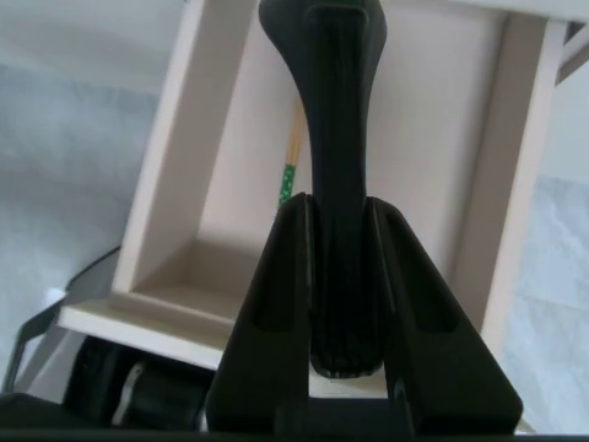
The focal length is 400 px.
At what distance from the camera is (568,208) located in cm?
82.5

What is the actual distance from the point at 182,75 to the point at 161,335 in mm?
247

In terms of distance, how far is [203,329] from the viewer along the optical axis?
37.5cm

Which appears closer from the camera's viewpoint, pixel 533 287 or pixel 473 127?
pixel 473 127

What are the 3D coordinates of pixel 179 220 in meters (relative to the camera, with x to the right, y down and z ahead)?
(-0.131, -0.001, 0.464)

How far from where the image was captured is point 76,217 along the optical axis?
3.275ft

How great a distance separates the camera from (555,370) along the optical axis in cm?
81.4

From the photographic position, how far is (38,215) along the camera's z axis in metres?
1.010

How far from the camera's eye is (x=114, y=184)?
99.3 centimetres

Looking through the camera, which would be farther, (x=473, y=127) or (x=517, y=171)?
(x=473, y=127)

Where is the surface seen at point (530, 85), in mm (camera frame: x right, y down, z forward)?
(224, -129, 369)

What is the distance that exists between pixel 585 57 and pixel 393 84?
0.211 meters

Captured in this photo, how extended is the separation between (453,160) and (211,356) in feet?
1.207

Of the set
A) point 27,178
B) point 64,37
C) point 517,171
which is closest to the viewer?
point 517,171

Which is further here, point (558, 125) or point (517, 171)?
point (558, 125)

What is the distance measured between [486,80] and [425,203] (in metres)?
0.176

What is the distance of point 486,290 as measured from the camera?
0.352 m

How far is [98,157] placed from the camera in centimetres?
100.2

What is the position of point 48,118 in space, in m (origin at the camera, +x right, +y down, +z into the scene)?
(-0.619, -0.258, 1.023)

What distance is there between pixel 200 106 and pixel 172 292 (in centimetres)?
20.7

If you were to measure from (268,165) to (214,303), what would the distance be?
194 mm

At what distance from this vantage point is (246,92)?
1.748ft

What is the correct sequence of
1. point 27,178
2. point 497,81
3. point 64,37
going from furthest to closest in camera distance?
point 27,178, point 64,37, point 497,81
